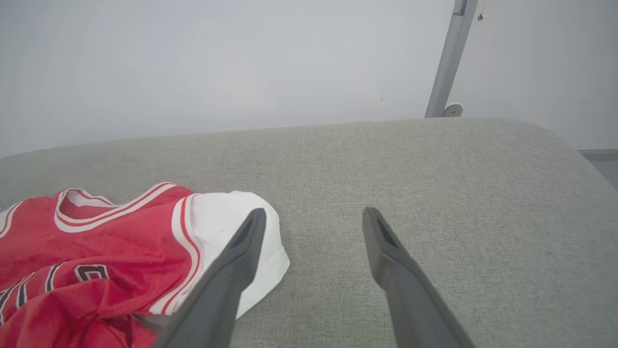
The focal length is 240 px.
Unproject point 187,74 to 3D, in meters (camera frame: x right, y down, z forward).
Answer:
(-0.241, -0.195, 0.470)

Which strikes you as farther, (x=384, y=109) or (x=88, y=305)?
(x=384, y=109)

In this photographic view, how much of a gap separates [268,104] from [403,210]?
377mm

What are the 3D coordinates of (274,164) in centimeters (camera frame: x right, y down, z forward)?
(-4.5, -1.1, 31.4)

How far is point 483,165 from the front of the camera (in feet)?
0.94

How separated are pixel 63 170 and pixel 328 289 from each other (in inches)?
18.09

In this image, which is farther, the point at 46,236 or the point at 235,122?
the point at 235,122

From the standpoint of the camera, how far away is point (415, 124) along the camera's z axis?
358 millimetres

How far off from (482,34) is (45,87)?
908 millimetres

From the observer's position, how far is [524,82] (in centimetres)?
52.4

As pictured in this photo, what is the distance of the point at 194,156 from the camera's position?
34.7 cm

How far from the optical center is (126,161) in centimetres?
36.3

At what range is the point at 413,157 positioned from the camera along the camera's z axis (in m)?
0.30

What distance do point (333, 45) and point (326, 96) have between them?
100 mm

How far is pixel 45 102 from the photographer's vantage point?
0.51m

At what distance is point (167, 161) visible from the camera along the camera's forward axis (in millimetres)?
346

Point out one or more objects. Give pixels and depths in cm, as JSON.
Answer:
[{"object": "grey metal pole", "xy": [446, 57], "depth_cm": 48.2}, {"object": "garment", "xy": [96, 251], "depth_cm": 21.5}, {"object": "pale wall", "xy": [241, 57], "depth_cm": 45.1}]

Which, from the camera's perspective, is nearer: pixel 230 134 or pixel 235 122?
pixel 230 134
